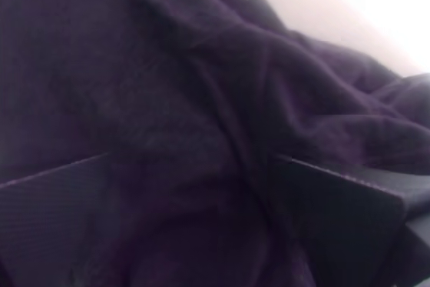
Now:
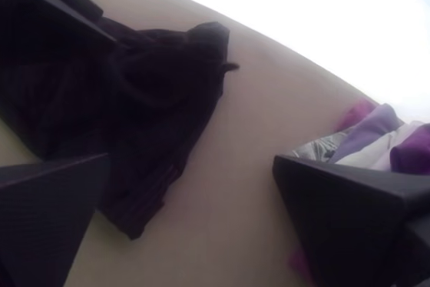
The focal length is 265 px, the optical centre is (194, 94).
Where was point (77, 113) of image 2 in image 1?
[183, 244]
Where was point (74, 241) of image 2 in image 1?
on the gripper
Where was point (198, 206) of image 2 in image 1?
out of view
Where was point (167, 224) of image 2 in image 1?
out of view
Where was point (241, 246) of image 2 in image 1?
out of view
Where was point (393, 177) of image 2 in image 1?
on the gripper
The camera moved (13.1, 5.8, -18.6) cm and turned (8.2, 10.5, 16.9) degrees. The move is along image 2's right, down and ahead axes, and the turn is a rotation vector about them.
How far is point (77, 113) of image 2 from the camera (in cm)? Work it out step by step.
In image 1: (183, 244)
Lens distortion: too large to triangulate
Estimated depth ≈ 27.6 cm
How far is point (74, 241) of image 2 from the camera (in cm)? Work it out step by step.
In image 1: it moves with the camera, so can't triangulate
Estimated depth ≈ 7.4 cm
